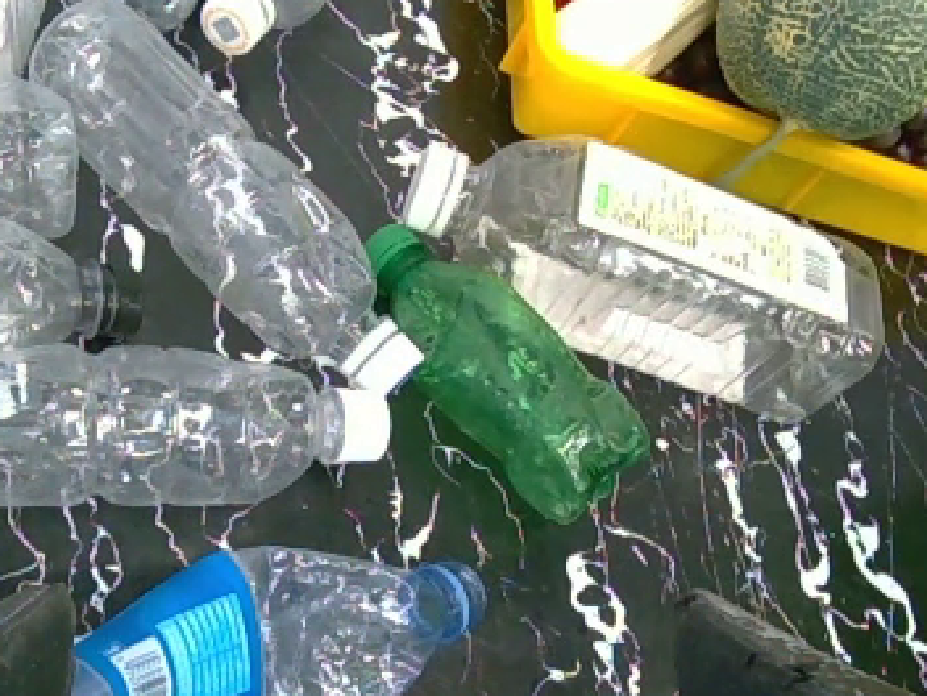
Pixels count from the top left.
<question>If a scanner read this picture from top to bottom, which of the cap at (438,177) or the green bottle at (509,380) would get scanned first?</question>
<answer>the cap</answer>
<question>Suppose a pointer is wrongly resting on the blue-labelled bottle at (267,652) instead of the green bottle at (509,380). To fix it, should it slide right or left in the picture?</question>
<answer>right</answer>
<question>Which is nearer to bumping into the top border of the picture: the green bottle at (509,380) or the cap at (438,177)?</question>
<answer>the cap</answer>
<question>One person says the cap at (438,177) is left of the blue-labelled bottle at (267,652) in the camera view; another says right. Which word did the mistaken person use: left or right?</question>
<answer>left</answer>
